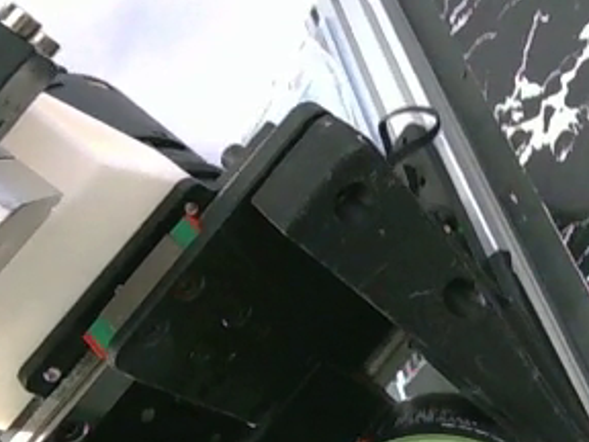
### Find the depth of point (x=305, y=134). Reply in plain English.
In camera coordinates, point (x=305, y=134) has a depth of 15.8 cm.

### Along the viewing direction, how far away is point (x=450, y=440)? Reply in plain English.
Looking through the camera, point (x=450, y=440) is about 10.4 cm away.

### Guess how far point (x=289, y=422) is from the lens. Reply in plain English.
By my estimate, point (x=289, y=422) is 17.4 cm from the camera.

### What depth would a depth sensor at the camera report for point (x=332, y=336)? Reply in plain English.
In camera coordinates, point (x=332, y=336) has a depth of 17.6 cm.

